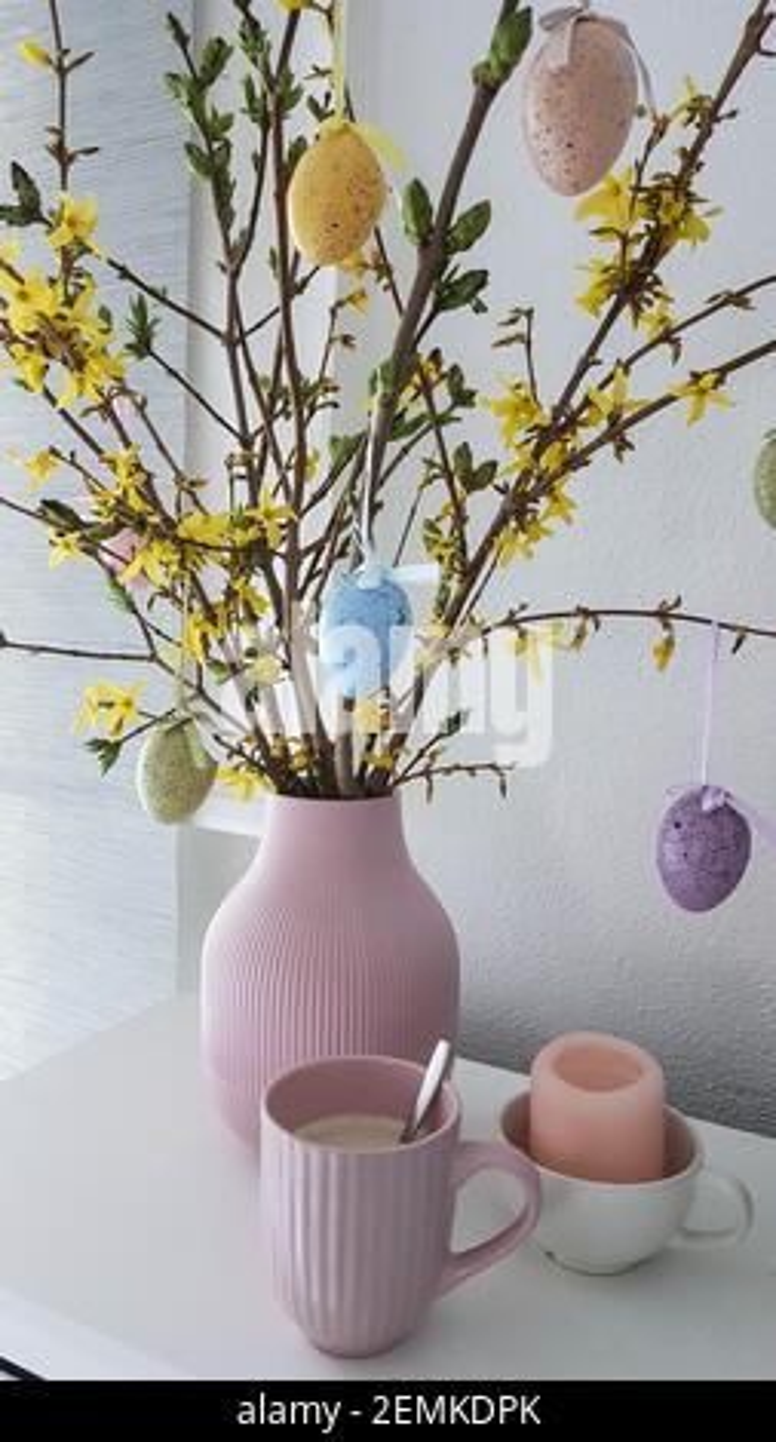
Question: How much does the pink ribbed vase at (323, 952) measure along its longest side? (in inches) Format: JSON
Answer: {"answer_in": 6.8}

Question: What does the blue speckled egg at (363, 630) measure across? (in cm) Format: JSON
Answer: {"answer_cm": 3.8}

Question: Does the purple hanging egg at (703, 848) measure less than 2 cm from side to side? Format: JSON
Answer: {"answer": false}

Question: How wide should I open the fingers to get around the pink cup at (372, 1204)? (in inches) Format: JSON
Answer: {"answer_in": 4.6}

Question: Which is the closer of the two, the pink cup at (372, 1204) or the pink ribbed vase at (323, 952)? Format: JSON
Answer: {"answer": "pink cup"}

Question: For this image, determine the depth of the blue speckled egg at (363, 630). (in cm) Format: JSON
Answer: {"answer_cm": 71.3}

